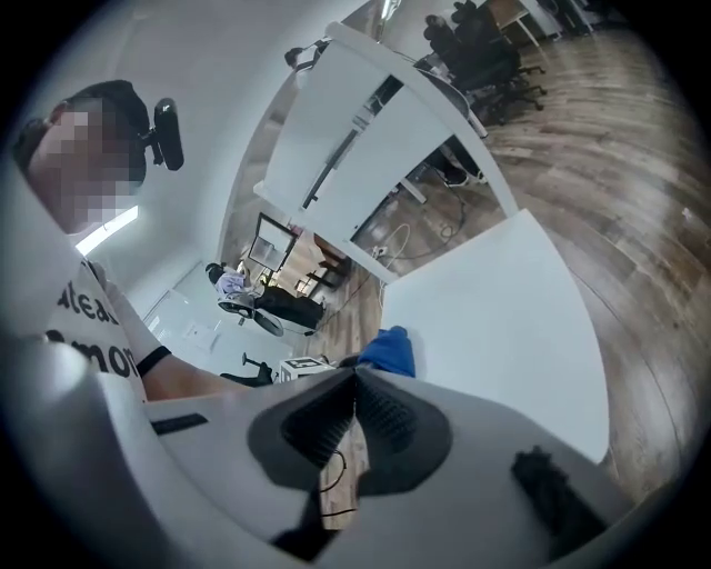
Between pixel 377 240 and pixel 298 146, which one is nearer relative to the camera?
pixel 298 146

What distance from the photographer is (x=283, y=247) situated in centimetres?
181.7

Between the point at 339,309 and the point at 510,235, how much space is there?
1724 millimetres

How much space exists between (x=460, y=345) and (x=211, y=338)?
9.630ft

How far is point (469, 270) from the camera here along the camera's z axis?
0.291 m

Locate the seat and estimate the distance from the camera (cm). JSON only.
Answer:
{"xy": [500, 321], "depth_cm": 20.7}

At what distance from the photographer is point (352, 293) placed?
68.50 inches

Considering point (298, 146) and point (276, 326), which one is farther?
point (276, 326)

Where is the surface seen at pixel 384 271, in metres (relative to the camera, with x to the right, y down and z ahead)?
(0.072, -0.039, 0.462)

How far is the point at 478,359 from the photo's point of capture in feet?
0.696

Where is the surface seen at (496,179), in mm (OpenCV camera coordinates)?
(226, -175, 203)

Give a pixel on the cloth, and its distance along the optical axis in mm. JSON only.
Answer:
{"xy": [392, 351], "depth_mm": 301}

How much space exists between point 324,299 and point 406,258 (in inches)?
60.25

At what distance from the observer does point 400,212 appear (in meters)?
1.695

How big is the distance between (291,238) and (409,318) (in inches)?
65.08

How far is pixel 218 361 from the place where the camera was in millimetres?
1797

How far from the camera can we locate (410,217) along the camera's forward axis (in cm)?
147.4

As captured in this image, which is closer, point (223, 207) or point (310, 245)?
point (310, 245)

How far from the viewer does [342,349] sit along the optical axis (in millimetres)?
1393
